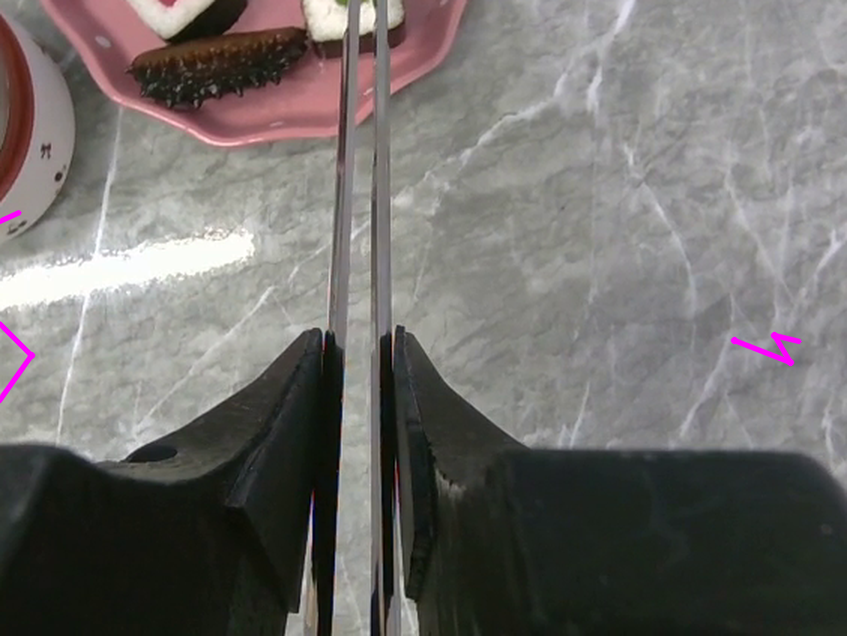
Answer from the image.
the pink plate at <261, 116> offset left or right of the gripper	left: 5cm
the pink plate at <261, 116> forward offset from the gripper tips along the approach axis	14cm
